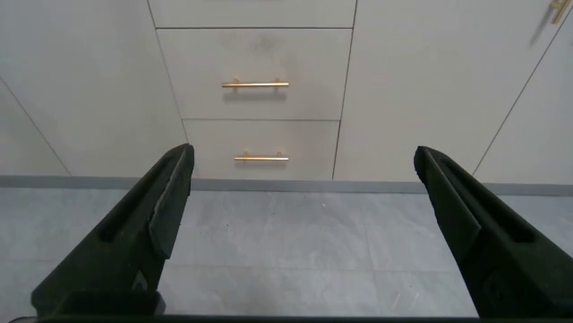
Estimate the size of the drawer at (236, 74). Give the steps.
Actual size: about 39.2 cm
Edges: (169, 74), (346, 74)
Apparent size = 346 - 169 = 177 px
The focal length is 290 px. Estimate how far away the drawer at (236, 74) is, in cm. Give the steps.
Depth = focal length * actual size / apparent size = 290 * 39.2 / 177 = 64.2 cm
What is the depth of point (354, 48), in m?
0.60
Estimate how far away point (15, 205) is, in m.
0.96
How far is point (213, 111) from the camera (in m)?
0.71
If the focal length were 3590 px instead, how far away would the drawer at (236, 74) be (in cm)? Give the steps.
Depth = focal length * actual size / apparent size = 3590 * 39.2 / 177 = 795.1 cm
